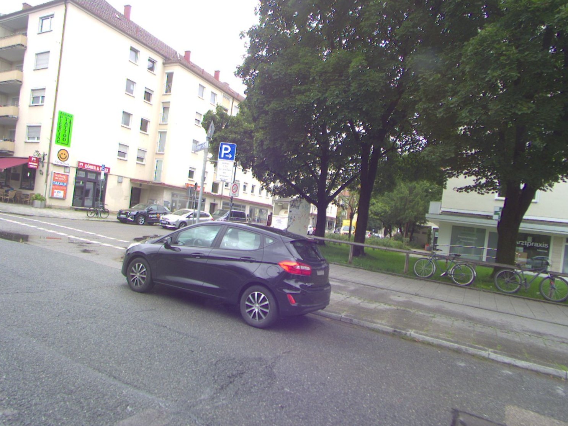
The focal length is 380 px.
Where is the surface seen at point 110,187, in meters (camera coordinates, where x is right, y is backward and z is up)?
(-14.85, -31.34, 2.12)

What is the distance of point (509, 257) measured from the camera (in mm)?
12927

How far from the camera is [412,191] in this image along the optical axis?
40.7 metres

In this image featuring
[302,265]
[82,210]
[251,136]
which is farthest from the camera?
[82,210]

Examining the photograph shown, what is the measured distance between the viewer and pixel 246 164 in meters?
20.6

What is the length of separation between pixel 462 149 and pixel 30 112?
101 feet

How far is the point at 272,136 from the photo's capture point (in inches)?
510

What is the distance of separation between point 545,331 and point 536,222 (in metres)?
19.4

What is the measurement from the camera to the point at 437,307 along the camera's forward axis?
28.1 feet

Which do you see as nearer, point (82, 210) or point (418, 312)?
point (418, 312)

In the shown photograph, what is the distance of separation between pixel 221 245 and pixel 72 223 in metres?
15.9

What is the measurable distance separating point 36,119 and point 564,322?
32.8 metres

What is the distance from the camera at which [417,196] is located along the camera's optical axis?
134 ft

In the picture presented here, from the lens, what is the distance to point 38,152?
89.7 feet

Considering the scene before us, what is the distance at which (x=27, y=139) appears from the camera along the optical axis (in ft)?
93.0

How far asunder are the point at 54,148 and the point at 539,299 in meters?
29.4

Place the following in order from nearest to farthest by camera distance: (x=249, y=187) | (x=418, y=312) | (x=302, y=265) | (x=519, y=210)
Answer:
(x=302, y=265) → (x=418, y=312) → (x=519, y=210) → (x=249, y=187)

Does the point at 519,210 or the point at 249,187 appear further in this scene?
the point at 249,187

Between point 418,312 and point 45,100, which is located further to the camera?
point 45,100

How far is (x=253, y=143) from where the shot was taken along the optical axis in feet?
62.3

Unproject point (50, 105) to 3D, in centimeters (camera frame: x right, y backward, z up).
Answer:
(-1736, -2707, 767)

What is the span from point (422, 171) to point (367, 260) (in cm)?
616

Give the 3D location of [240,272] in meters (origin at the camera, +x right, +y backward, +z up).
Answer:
(-0.66, -5.67, -0.87)
